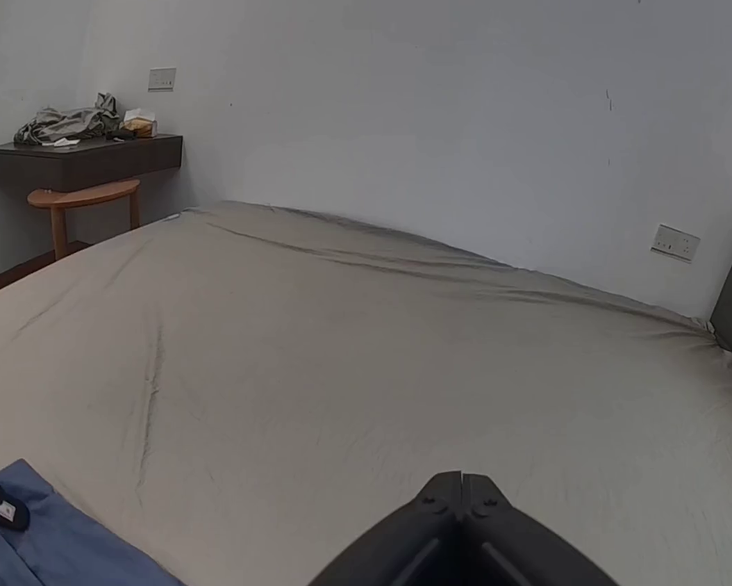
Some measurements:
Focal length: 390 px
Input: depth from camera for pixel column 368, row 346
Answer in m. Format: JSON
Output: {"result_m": 0.744}
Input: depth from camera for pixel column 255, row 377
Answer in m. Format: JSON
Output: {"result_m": 0.621}
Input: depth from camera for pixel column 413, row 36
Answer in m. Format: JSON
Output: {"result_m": 1.158}
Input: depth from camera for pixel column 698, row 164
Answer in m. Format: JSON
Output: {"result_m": 0.965}
